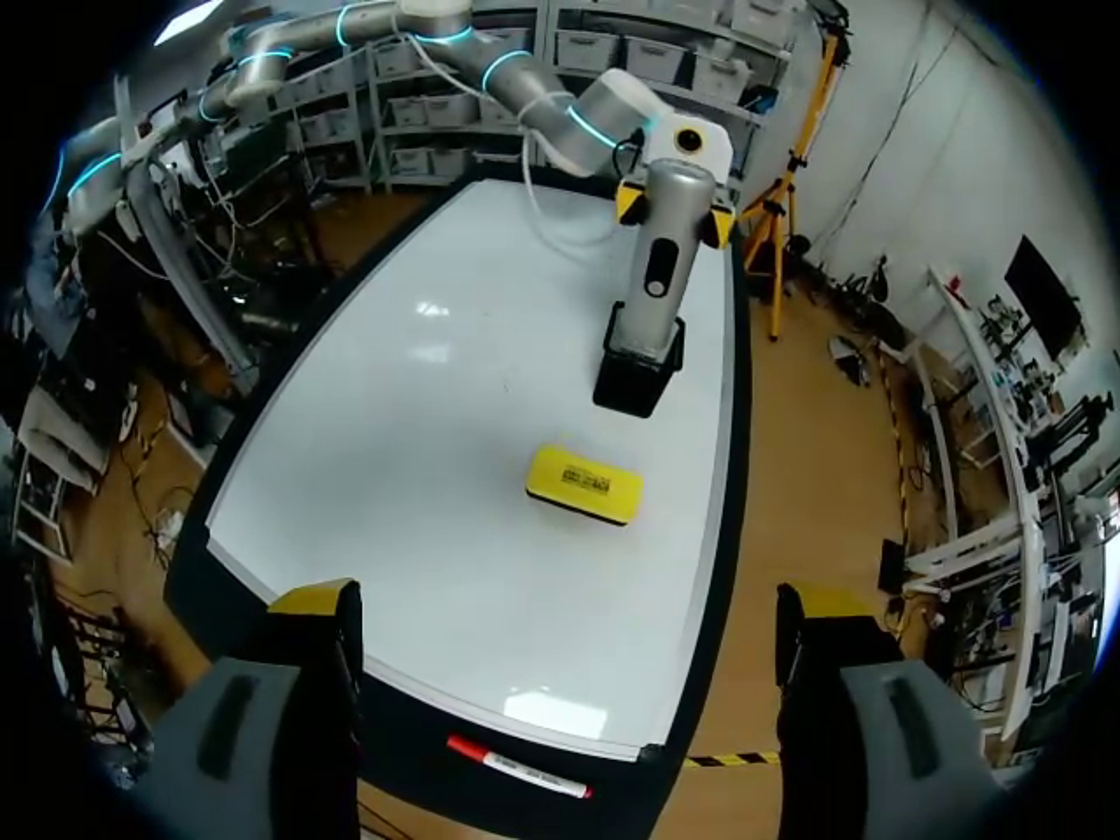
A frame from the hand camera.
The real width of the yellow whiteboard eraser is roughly 5.2 cm.
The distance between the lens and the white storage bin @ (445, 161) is 182.9 cm.
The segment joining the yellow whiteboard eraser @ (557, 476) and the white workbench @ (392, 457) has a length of 18.3 cm.
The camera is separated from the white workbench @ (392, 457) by 37.1 cm.
